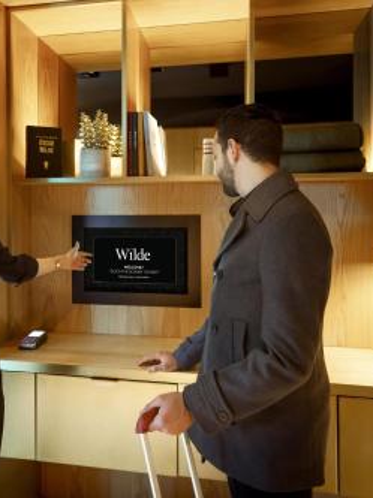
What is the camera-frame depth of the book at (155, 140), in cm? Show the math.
Edges: (150, 112), (154, 176)
Real size parallel to the image plane: about 25.2 cm
Apparent size = sqrt((154 - 150)^2 + (176 - 112)^2) = 64 px
Focal length: about 520 px
Depth = focal length * real size / apparent size = 520 * 25.2 / 64 = 204.8 cm
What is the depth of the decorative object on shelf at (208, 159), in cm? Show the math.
Edges: (207, 138), (207, 175)
Real size parallel to the image plane: about 14.7 cm
Apparent size = 175 - 138 = 37 px
Depth = focal length * real size / apparent size = 520 * 14.7 / 37 = 206.6 cm
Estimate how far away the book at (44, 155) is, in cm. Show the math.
Edges: (43, 126), (43, 178)
Real size parallel to the image plane: about 22.0 cm
Apparent size = 178 - 126 = 52 px
Depth = focal length * real size / apparent size = 520 * 22.0 / 52 = 220.0 cm
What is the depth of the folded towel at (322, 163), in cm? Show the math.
Edges: (281, 163), (364, 160)
Real size parallel to the image plane: about 30.3 cm
Apparent size = sqrt((364 - 281)^2 + (163 - 160)^2) = 83 px
Depth = focal length * real size / apparent size = 520 * 30.3 / 83 = 189.8 cm
